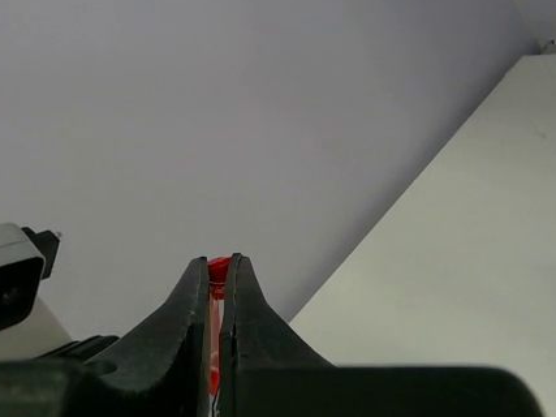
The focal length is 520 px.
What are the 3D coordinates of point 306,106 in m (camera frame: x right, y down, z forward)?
(0.034, -0.124, 0.628)

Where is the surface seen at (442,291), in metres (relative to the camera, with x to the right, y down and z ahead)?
(0.164, 0.083, 0.528)

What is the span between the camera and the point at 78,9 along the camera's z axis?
1.681ft

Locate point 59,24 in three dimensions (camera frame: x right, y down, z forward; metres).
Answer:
(-0.224, -0.189, 0.508)

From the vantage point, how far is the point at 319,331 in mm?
610

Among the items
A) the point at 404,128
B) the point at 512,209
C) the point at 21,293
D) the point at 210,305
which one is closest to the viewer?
the point at 210,305

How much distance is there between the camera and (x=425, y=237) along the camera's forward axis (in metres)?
0.599

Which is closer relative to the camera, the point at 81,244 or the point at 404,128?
the point at 81,244

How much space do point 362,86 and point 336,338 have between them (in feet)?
1.006

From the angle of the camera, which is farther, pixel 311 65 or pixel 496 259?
pixel 311 65

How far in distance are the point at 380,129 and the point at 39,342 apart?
0.533 metres

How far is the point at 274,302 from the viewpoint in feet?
2.200

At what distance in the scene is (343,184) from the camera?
2.196 feet

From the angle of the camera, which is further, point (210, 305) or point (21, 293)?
point (21, 293)

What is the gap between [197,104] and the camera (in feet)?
1.902

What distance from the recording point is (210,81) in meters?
0.579

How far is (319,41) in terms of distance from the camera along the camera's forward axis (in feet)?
2.021

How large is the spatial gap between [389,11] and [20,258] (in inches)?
22.37

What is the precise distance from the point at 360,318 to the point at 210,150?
0.836 ft

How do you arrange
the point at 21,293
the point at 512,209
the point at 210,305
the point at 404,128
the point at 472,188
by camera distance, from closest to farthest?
1. the point at 210,305
2. the point at 21,293
3. the point at 512,209
4. the point at 472,188
5. the point at 404,128

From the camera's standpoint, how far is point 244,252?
64.1 centimetres

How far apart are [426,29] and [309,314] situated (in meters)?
0.390

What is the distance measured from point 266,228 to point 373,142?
17.7 cm
